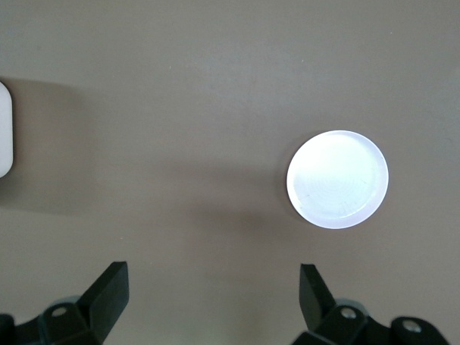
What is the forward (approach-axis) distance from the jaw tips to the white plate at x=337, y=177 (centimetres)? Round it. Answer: about 39 centimetres
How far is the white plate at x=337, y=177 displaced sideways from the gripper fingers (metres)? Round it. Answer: right by 0.21 metres
